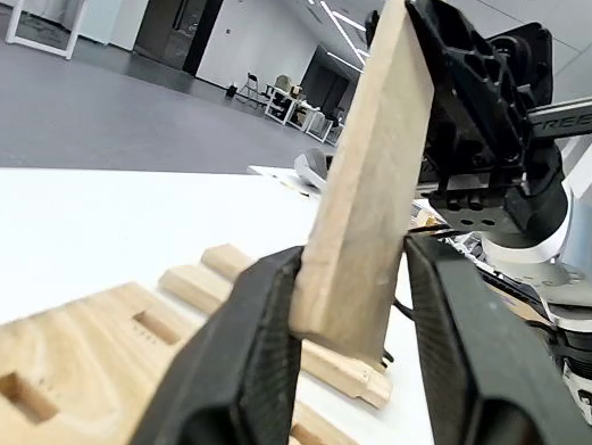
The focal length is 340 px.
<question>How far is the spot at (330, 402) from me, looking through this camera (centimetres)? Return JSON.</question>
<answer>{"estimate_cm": 30.8}</answer>
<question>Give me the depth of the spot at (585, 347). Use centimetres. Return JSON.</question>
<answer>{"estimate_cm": 24.1}</answer>
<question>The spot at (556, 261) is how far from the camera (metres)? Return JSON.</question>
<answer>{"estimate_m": 0.206}</answer>
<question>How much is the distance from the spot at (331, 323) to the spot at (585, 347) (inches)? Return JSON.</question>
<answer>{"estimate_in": 11.3}</answer>
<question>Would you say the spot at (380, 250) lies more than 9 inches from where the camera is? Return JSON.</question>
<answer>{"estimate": false}</answer>
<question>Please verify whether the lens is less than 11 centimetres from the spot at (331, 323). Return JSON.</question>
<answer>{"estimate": true}</answer>
